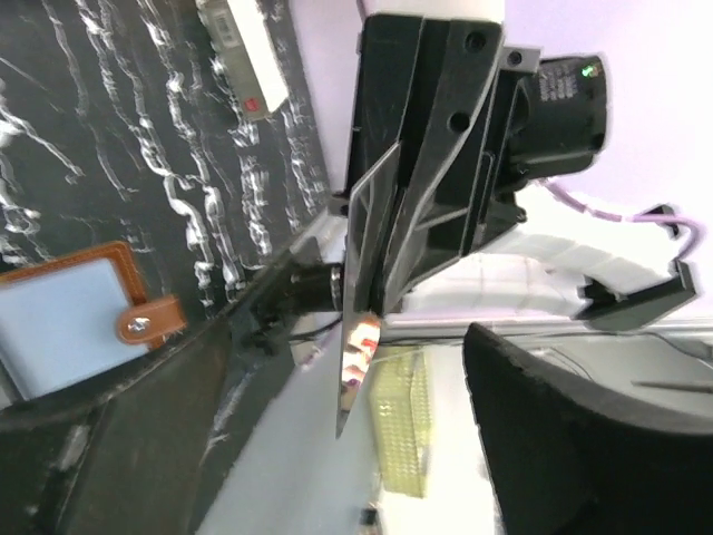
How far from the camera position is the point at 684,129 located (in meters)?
0.605

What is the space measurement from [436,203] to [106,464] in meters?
0.158

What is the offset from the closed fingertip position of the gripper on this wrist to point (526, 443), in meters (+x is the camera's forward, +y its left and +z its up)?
(-0.055, -0.040, -0.019)

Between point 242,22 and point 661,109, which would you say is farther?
point 661,109

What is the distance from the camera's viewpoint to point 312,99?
2.224ft

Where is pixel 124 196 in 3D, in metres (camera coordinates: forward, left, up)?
(0.310, 0.160, 0.053)

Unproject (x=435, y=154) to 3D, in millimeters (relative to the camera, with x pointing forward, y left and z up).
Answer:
(163, -32, 43)

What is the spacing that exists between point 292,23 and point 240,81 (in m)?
0.241

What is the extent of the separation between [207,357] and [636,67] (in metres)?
0.697

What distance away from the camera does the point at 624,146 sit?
24.85 inches

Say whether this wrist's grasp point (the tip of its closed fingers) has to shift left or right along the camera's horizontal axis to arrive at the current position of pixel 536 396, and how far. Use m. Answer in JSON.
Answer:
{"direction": "right", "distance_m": 0.040}

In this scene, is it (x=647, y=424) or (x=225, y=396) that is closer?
(x=647, y=424)

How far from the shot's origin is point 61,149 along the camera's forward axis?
26.6cm

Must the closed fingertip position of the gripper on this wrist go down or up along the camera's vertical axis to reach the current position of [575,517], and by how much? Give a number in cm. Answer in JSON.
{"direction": "down", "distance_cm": 2.4}

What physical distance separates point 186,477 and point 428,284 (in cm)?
39.0

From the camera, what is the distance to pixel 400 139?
6.77 inches

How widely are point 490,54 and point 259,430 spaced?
41.0 cm

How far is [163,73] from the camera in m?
0.359

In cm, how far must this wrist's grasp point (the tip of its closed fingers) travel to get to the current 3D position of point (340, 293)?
35.6

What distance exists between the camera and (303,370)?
57.0cm

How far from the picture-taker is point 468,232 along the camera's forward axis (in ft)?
0.669

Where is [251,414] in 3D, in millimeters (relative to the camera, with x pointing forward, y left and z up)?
(443, 99, -146)

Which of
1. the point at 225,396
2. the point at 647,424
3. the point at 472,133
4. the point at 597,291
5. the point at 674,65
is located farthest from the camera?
the point at 674,65

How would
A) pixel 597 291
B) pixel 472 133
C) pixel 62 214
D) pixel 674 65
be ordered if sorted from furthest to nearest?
pixel 674 65
pixel 597 291
pixel 62 214
pixel 472 133

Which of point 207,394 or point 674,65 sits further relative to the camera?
point 674,65

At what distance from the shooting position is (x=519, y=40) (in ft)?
1.973

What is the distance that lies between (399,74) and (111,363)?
217 mm
